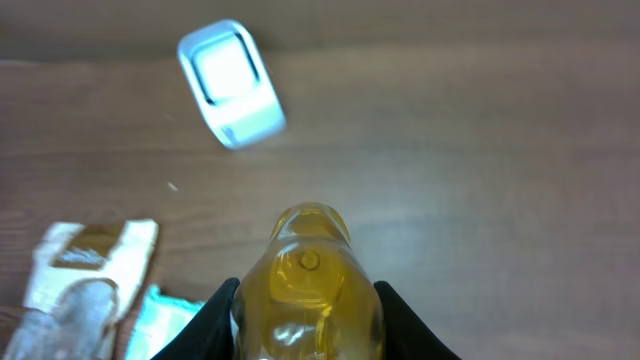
Operator: how far away is the yellow bottle at (307, 308) from the camera in this shot
Round it.
Robot: Approx. 0.07 meters.
Operator: Determine the physical width of the white rounded-rectangle scanner at (218, 55). Round it.
Robot: Approx. 0.09 meters.
Operator: what is distance of the white rounded-rectangle scanner at (218, 55) to the camera
Round it.
Robot: Approx. 0.39 meters.
